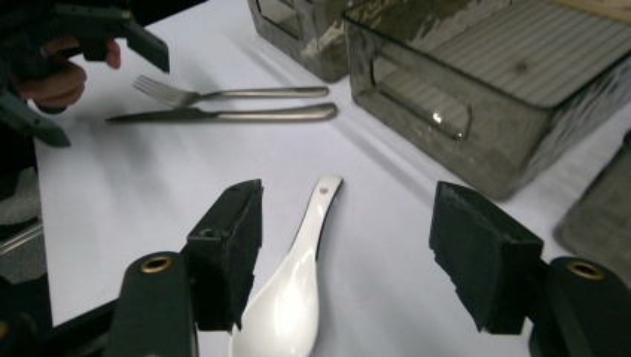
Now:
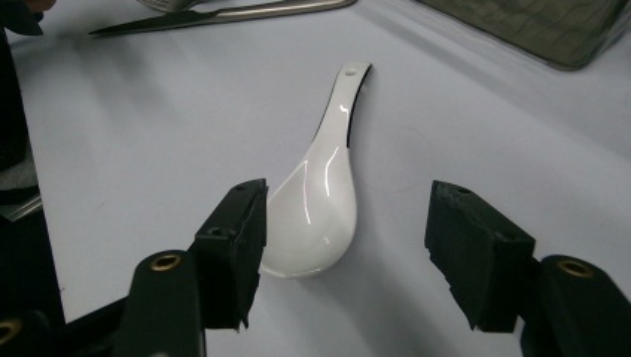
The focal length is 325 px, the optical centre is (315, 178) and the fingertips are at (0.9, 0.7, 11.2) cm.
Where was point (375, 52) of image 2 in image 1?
[347, 168]
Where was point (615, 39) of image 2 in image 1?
[531, 177]
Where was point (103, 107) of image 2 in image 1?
[110, 192]
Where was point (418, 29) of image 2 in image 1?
[384, 149]
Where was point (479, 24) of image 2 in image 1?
[431, 151]
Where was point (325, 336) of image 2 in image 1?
out of view
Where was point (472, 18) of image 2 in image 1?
[426, 145]
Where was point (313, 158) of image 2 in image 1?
[288, 266]
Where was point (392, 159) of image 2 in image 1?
[352, 271]
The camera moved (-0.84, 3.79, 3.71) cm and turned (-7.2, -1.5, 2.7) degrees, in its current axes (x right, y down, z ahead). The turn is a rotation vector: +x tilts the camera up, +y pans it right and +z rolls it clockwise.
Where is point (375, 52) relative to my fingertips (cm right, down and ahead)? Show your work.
Same point in image 1: (347, 168)
Lens distortion: small
Corrected for the turn = (347, 168) rotated by (7.2, 1.5, -2.7) degrees = (355, 125)
Parallax in y = 125 - 52 = 73 px
Pixels from centre = 125 - 178 = -53 px
Depth = (focal length · move down - pixels from centre · move ahead) / parallax = (325 · 3.79 - (-53) · 3.71) / 73 = (1231.75 - (-196.63)) / 73 = 1428.38 / 73 = 19.6 cm
Right of the camera = (x - centre x) · depth / focal length = (375 - 315) · 19.6 / 325 = 3.6 cm
Down from the camera = (y - centre y) · depth / focal length = (52 - 178) · 19.6 / 325 = -7.6 cm
Offset = (right, down, depth) - fingertips = (3.6, -7.6, 19.6) - (0.9, 0.7, 11.2) = (2.7, -8.3, 8.4) cm
Is that point where the fingertips would close? no
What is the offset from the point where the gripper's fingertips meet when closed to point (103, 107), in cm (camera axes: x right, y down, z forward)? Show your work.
Same point in image 1: (110, 192)
Lens distortion: small
Corrected for the turn = (110, 192) rotated by (7.2, 1.5, -2.7) degrees = (121, 161)
Parallax in y = 161 - 107 = 54 px
Pixels from centre = 161 - 178 = -17 px
Depth = (focal length · move down - pixels from centre · move ahead) / parallax = (325 · 3.79 - (-17) · 3.71) / 54 = (1231.75 - (-63.07)) / 54 = 1294.82 / 54 = 24.0 cm
Right of the camera = (x - centre x) · depth / focal length = (103 - 315) · 24.0 / 325 = -15.7 cm
Down from the camera = (y - centre y) · depth / focal length = (107 - 178) · 24.0 / 325 = -5.2 cm
Offset = (right, down, depth) - fingertips = (-15.7, -5.2, 24.0) - (0.9, 0.7, 11.2) = (-16.6, -5.9, 12.8) cm
Is that point where the fingertips would close? no
